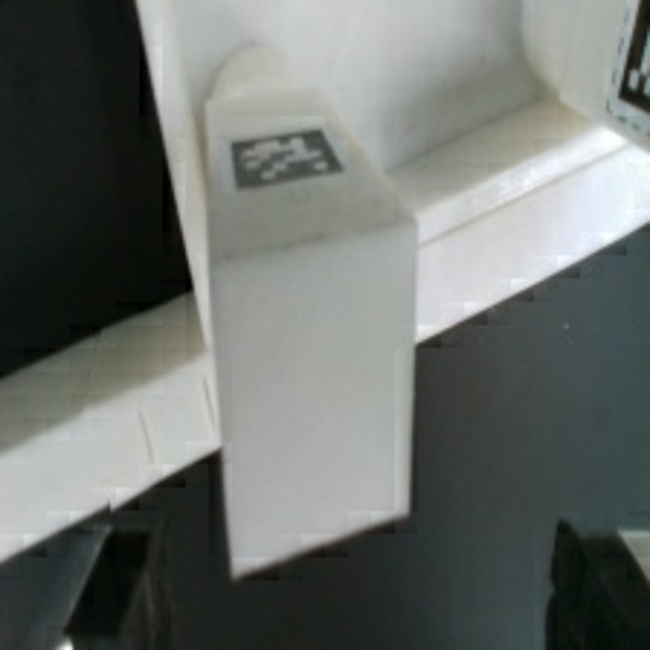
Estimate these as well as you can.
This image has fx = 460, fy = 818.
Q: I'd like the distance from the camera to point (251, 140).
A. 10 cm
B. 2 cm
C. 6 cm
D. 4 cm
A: A
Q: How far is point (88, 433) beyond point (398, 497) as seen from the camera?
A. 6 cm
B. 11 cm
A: A
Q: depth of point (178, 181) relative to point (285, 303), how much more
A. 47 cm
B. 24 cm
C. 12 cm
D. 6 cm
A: D
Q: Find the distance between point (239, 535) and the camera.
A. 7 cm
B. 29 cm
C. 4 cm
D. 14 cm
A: A
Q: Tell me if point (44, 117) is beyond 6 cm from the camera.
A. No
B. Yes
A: B
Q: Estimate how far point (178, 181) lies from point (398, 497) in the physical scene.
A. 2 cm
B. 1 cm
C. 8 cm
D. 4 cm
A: C
